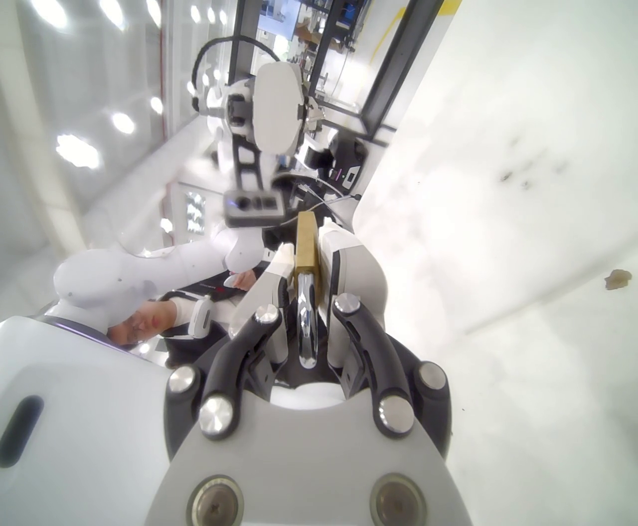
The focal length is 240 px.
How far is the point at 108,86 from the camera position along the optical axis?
287.4cm

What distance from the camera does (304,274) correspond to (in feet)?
0.367

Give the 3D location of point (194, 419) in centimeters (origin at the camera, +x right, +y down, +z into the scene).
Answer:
(-3.3, 4.4, 6.3)

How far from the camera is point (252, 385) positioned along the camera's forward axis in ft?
0.241

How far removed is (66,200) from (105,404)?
11.825 feet

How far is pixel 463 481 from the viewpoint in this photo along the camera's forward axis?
0.187 meters

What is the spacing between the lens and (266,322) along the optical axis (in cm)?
8.6

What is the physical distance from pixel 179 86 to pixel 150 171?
1.612 meters

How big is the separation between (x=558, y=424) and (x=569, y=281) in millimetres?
93

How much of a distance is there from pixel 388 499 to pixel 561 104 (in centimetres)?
28.0

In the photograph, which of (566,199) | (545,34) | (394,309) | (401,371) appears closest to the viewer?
(401,371)

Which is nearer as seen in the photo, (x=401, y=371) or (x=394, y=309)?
(x=401, y=371)

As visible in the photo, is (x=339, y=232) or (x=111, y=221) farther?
(x=111, y=221)

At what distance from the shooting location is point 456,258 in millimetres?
253

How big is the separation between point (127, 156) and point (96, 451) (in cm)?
468.4

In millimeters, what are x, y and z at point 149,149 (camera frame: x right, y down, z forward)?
(-2871, -1841, 4025)

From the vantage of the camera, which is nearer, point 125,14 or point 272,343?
point 272,343

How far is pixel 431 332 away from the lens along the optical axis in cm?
26.4

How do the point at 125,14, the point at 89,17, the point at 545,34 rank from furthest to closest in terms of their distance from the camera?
1. the point at 125,14
2. the point at 89,17
3. the point at 545,34

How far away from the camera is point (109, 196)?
3.492 m

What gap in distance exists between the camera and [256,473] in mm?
49

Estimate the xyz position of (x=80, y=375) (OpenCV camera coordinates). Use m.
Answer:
(-0.278, 0.142, 0.265)

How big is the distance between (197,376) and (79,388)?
324 mm
